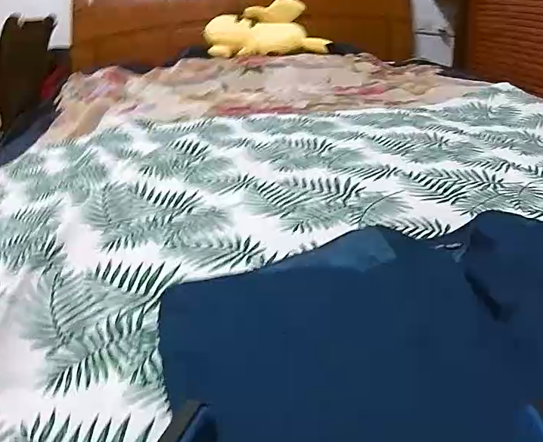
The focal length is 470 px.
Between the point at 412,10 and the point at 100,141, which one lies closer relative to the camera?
the point at 100,141

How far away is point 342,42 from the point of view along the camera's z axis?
6.019 feet

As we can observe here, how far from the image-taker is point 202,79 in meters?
1.46

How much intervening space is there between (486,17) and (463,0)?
146mm

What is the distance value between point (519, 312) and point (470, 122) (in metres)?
0.70

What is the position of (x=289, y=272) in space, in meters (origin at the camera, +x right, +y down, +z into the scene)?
(0.014, 0.040, 0.363)

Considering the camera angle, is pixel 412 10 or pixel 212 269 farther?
pixel 412 10

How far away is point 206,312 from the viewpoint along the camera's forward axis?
1.061 ft

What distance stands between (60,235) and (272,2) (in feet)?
5.16

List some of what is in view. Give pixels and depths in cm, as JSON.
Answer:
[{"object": "leaf-print bed cover", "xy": [150, 175], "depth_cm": 64.4}, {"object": "yellow plush toy", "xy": [266, 29], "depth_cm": 163.4}, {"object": "dark blue garment", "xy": [362, 356], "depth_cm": 26.4}]

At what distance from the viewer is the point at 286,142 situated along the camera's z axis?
2.571ft

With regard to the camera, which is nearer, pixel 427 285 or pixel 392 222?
pixel 427 285

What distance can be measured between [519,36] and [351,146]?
975mm

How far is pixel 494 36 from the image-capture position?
1.43 m

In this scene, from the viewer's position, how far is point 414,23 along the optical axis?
1944 mm

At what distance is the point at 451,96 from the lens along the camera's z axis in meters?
1.05

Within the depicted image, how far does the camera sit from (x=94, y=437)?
23.5cm

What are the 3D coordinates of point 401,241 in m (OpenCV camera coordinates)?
(0.112, 0.016, 0.394)
